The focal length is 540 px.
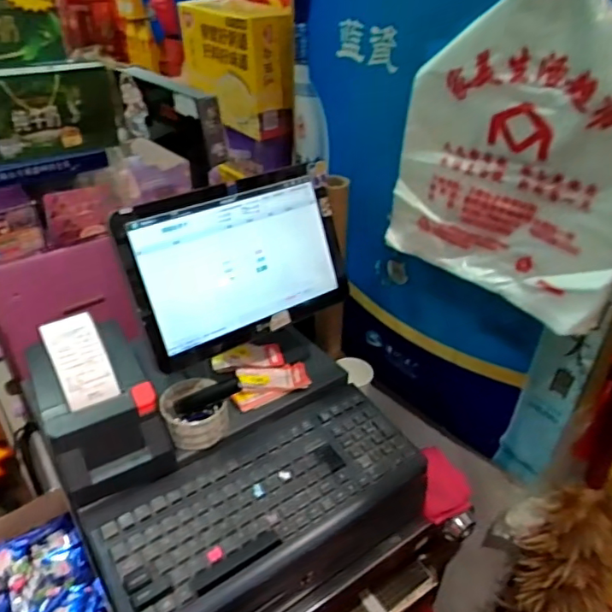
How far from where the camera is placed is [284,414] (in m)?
0.72

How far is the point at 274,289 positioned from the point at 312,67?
0.41 m

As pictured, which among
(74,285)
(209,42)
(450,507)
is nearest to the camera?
(450,507)

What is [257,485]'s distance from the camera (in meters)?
0.64

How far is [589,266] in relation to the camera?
1.948 feet

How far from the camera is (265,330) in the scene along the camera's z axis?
0.72m

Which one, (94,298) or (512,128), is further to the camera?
(94,298)

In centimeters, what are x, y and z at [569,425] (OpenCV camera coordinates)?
(35.6, 16.1, 72.3)

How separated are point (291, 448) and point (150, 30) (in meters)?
2.42

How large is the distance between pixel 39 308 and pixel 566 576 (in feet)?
2.83

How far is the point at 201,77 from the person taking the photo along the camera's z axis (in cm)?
111.0

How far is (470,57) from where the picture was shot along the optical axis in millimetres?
613

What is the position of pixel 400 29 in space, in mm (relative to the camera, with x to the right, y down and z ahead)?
(125, -365, 707)

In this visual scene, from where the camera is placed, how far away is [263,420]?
0.71 metres

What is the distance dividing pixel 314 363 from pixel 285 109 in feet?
1.69

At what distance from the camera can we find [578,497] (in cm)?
72.3

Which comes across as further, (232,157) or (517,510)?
(232,157)

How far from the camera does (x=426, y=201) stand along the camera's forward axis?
0.73 m

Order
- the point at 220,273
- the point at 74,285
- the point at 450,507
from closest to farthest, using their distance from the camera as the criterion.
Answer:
1. the point at 220,273
2. the point at 450,507
3. the point at 74,285

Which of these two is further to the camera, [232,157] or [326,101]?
[232,157]

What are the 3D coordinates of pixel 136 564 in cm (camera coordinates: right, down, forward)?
(-17.7, 27.0, 56.1)

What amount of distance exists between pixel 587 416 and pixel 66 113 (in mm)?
1978

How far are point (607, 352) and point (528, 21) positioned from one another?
39.8cm
